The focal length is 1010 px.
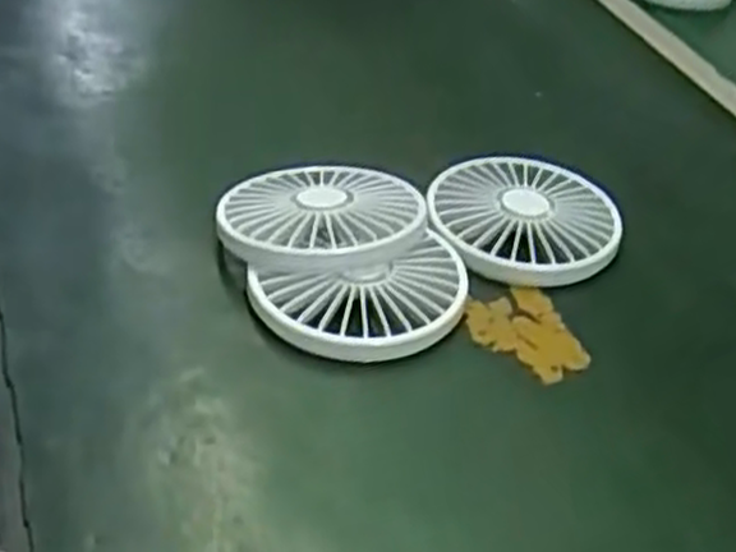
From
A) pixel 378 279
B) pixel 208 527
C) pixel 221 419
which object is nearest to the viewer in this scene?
pixel 208 527

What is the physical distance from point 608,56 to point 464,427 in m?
0.33

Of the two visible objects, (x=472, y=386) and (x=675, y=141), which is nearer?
(x=472, y=386)

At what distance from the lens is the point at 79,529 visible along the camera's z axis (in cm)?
31.4

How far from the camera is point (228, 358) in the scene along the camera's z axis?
1.263 ft

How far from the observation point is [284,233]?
41.4 cm

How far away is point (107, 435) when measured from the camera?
34.5cm

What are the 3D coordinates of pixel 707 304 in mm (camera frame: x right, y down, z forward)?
(147, 13, 433)

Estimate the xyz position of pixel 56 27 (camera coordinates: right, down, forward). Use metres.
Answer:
(-0.178, -0.142, 0.580)

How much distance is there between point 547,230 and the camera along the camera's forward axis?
444 millimetres

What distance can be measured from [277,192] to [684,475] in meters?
0.20

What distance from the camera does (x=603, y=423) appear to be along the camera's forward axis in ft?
1.21

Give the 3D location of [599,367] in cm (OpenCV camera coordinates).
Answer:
(9.1, 3.6, 39.3)

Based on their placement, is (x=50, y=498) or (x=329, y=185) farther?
(x=329, y=185)

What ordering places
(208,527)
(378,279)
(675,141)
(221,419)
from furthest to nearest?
(675,141), (378,279), (221,419), (208,527)

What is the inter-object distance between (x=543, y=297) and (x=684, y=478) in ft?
0.34

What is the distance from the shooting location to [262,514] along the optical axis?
0.33 m

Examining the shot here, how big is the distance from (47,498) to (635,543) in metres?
0.19

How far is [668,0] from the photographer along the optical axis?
2.466ft

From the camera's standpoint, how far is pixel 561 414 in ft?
1.22

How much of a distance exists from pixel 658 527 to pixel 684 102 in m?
0.32

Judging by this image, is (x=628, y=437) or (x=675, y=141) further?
(x=675, y=141)

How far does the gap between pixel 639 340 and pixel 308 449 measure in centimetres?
14.7
